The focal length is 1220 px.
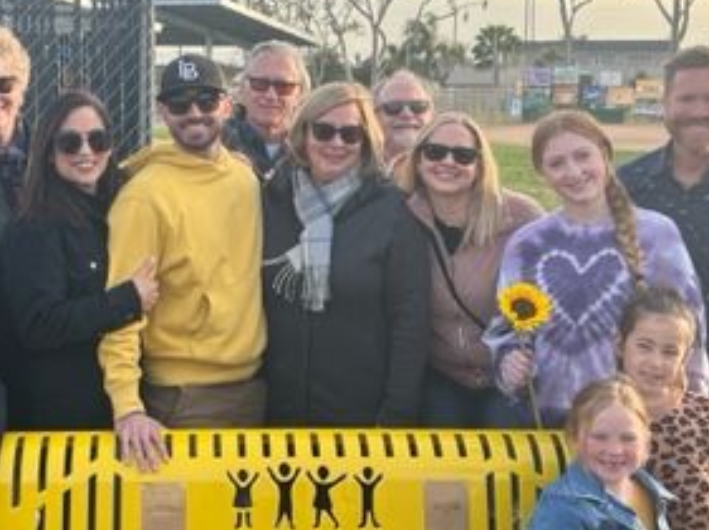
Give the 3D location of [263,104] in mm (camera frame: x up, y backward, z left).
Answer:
(615, -4653, 349)

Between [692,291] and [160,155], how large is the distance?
1671mm

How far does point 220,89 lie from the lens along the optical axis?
3.69m

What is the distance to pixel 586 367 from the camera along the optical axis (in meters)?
3.85

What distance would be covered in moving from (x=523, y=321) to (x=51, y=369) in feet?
4.79

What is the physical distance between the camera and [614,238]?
3830 mm

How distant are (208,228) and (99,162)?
1.30 feet

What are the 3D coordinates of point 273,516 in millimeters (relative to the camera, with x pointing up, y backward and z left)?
(-764, -3804, 252)

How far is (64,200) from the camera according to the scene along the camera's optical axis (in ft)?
12.1

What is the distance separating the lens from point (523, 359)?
12.6 feet

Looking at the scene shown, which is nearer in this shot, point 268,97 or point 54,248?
point 54,248

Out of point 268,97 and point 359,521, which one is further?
point 268,97

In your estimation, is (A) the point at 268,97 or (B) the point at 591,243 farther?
(A) the point at 268,97

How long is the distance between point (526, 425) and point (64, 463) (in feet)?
4.93

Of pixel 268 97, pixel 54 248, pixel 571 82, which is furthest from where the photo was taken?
pixel 571 82

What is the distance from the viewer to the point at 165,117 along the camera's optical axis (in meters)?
3.79

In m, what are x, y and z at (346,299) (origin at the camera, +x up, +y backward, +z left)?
(-0.10, -3.79, 0.03)

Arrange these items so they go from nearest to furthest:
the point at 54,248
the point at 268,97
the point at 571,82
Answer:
the point at 54,248 → the point at 268,97 → the point at 571,82

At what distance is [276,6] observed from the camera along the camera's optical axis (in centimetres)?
7595

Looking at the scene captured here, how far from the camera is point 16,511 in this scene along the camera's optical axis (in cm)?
366

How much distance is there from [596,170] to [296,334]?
3.45ft

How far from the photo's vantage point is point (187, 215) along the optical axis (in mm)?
3667

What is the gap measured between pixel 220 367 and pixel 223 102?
0.83m
